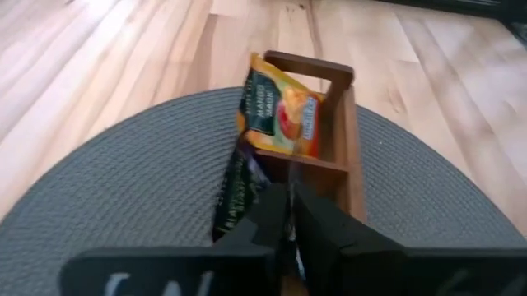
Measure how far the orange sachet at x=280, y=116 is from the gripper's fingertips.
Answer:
0.081 m
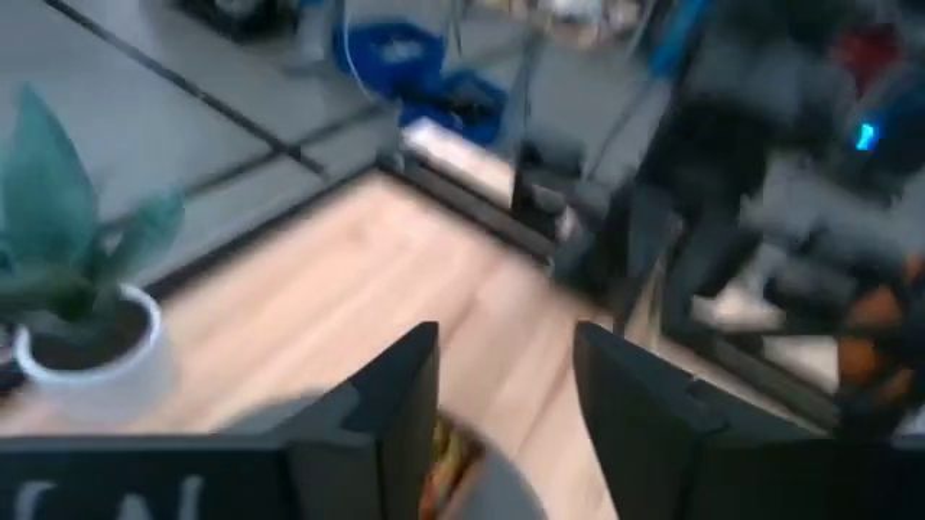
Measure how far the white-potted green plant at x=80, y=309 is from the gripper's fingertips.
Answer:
0.341 m
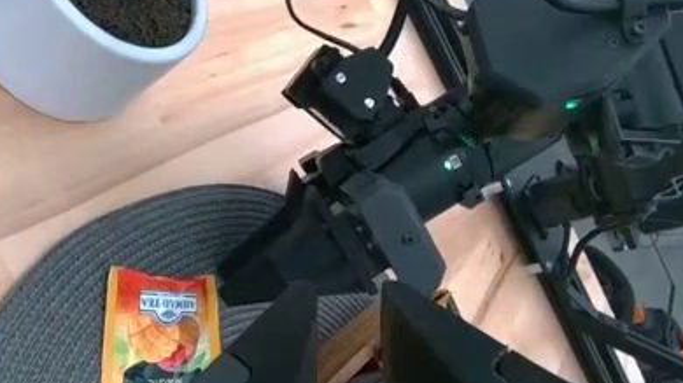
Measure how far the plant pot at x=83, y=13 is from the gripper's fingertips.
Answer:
0.200 m
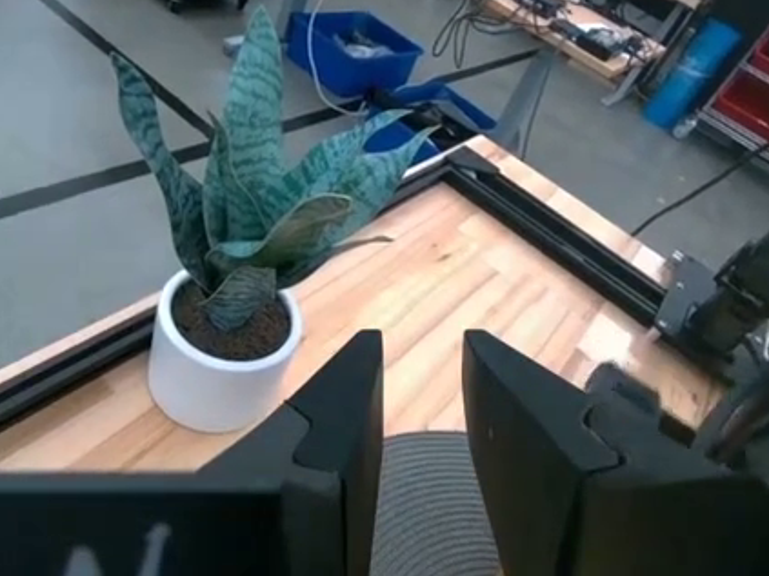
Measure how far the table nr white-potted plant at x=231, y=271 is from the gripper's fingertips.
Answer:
0.247 m
